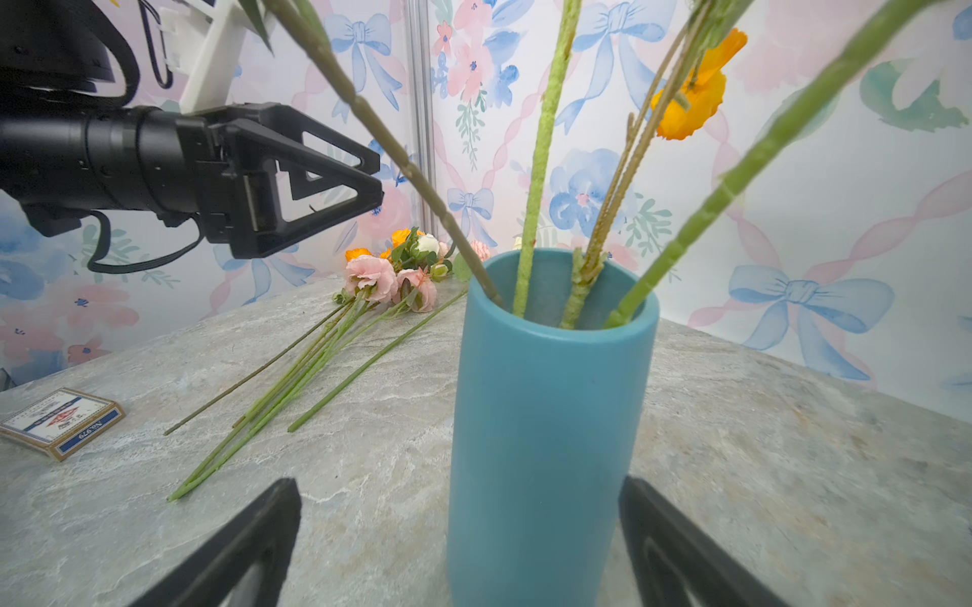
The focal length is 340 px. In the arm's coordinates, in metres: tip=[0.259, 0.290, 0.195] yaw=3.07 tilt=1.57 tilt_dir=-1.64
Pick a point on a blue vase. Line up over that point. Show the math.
Blue vase: at (547, 420)
Spot straight below the gripper: below the picture
Error right in the picture ≈ 0.032 m
Error up in the picture ≈ 0.027 m
Picture right, in the arm's axes = (cos(yaw), sin(yaw)) = (cos(3.07), sin(3.07)) = (-0.997, 0.072)
Picture up, in the arm's axes = (-sin(yaw), cos(yaw)) = (-0.072, -0.997)
Move = error right · picture right + error up · picture up = 0.032 · (-0.997, 0.072) + 0.027 · (-0.072, -0.997) = (-0.034, -0.025) m
New position = tip + move = (0.259, 0.290) + (-0.034, -0.025) = (0.225, 0.265) m
Distance to move = √((-0.034)² + (-0.025)²) = 0.042 m
Lined up before the move (within 0.02 m)? 0.042 ≥ 0.02, so no
